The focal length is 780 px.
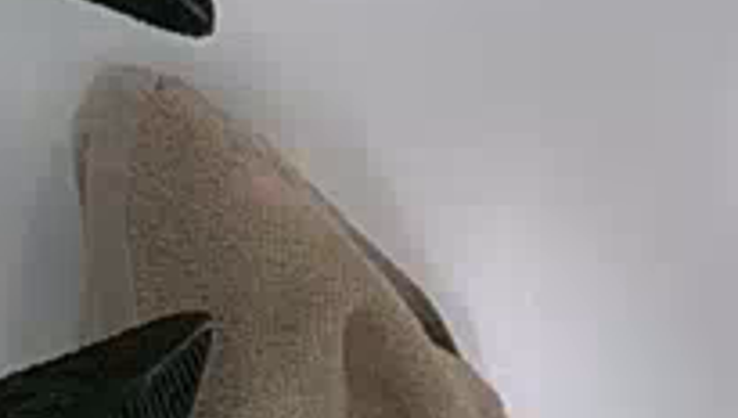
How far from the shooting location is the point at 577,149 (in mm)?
387

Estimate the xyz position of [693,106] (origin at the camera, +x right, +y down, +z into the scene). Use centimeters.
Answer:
(19.1, -6.0, 43.4)

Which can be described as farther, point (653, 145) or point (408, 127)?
point (653, 145)

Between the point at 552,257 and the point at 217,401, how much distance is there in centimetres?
19.2

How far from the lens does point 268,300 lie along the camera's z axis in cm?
26.2

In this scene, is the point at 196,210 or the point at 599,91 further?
the point at 599,91

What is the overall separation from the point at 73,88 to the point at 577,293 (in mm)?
254

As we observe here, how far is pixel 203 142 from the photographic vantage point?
266 millimetres

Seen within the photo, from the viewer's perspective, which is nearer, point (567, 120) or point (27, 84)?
point (27, 84)

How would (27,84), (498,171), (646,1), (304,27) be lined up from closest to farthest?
(27,84)
(304,27)
(498,171)
(646,1)

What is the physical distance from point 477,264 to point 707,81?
199 mm

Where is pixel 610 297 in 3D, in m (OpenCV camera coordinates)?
(0.131, 0.048, 0.411)

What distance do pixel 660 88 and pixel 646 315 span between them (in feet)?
0.42

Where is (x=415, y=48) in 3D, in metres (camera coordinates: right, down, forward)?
(0.021, -0.068, 0.331)

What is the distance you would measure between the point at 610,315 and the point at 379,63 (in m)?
0.19

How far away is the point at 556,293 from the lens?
0.39m

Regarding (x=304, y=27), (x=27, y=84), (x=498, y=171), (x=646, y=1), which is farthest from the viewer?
(x=646, y=1)

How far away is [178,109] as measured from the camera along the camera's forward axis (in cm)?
26.7

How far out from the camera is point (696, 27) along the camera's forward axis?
16.90 inches

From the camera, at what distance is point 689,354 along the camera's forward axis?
1.487ft

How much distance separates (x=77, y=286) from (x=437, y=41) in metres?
0.17

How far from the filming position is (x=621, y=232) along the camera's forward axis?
40.9 cm

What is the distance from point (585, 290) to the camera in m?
0.40
